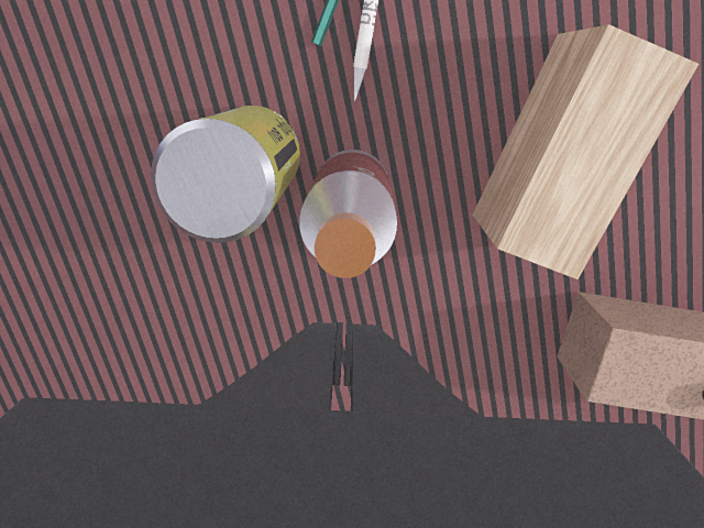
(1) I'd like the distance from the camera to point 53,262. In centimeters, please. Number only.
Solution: 43.5
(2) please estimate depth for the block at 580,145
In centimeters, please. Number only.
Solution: 31.4
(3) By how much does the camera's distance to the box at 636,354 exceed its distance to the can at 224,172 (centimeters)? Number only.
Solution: 9.1
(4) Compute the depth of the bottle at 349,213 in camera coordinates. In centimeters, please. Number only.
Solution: 27.2
